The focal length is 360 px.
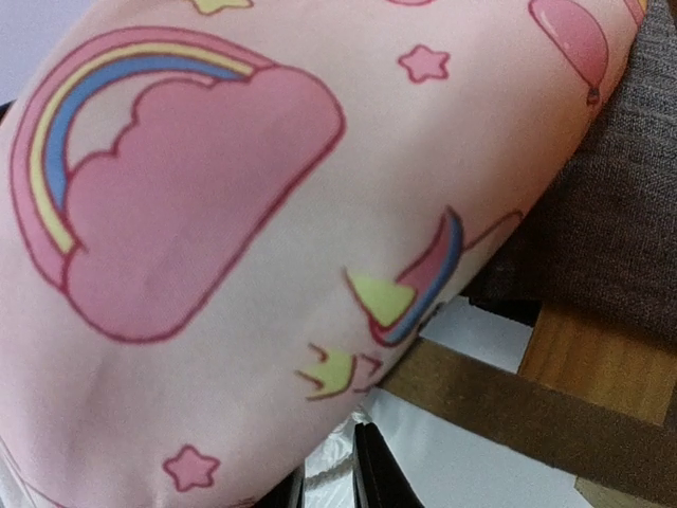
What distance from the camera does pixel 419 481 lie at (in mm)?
121

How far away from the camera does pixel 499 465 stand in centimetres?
11.0

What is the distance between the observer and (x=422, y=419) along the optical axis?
131 mm

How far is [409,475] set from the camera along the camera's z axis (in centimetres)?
12.3

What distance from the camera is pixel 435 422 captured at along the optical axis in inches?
5.06

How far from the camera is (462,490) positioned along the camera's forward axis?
0.112 metres

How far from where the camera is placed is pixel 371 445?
3.10 inches
